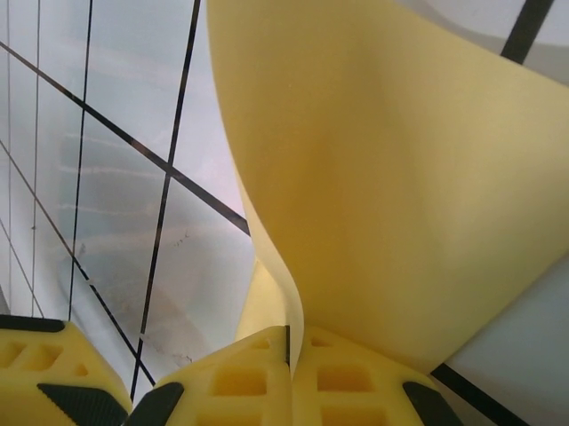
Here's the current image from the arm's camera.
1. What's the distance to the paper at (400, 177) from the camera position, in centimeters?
7.1 cm
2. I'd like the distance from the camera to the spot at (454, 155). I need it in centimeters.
6.4 cm
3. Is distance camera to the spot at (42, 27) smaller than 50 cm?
Yes
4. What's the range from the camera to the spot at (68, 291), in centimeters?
24.7 cm
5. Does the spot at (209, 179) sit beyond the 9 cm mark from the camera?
Yes
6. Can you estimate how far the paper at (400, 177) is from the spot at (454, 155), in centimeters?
1.1 cm
